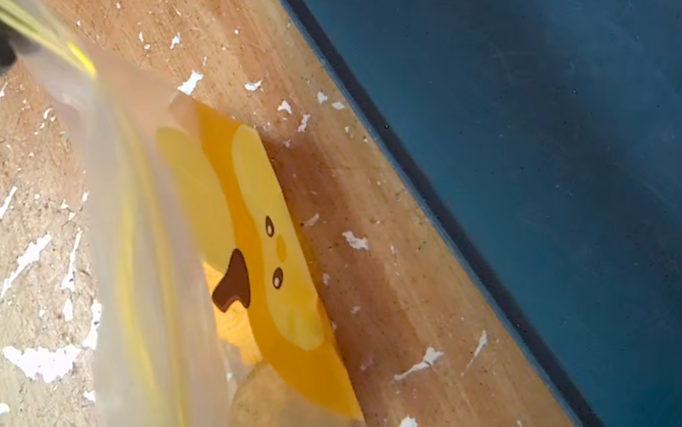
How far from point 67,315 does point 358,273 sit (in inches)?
5.39

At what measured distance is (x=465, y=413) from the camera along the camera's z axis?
263 mm

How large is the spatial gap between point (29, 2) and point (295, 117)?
17.8cm

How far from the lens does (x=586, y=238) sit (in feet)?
0.87

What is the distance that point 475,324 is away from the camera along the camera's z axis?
265 mm

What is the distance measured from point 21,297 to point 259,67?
0.511ft

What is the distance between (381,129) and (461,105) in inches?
1.34

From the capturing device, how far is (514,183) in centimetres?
26.5

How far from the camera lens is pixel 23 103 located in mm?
262

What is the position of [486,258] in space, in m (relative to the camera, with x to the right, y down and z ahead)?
(0.055, 0.016, 0.264)

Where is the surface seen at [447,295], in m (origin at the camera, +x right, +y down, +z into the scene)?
(0.040, 0.030, 0.265)

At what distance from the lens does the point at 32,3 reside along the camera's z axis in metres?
0.09

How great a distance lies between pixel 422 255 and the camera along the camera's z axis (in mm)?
266

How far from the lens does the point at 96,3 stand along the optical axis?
26.7cm

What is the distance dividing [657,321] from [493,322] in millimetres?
57

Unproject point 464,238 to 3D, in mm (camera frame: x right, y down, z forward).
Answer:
(47, 8, 264)

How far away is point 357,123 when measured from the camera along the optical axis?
26.8cm
